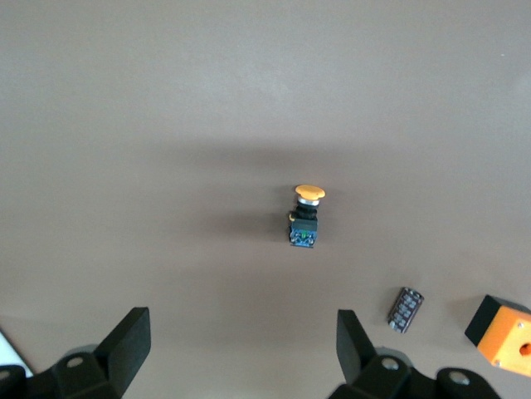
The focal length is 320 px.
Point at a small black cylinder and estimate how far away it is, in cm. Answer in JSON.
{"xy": [404, 309], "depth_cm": 47.0}
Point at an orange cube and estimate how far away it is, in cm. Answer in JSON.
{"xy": [501, 333], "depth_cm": 44.7}
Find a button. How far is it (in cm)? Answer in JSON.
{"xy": [307, 219], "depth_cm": 43.1}
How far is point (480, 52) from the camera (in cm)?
39.9
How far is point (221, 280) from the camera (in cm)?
47.8
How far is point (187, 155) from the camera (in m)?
0.429
